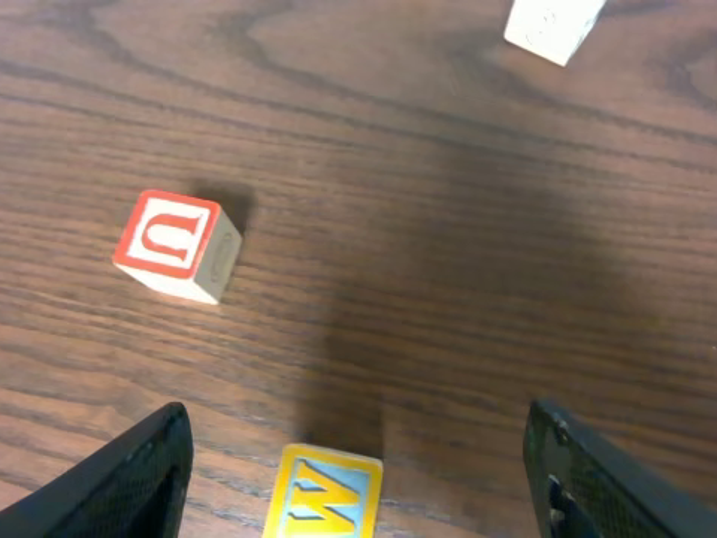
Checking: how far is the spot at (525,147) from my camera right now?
roughly 204 mm
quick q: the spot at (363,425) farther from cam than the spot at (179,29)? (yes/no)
no
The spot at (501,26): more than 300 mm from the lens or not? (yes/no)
no
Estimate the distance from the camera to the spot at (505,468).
roughly 164 mm
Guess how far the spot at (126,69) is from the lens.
roughly 227 mm
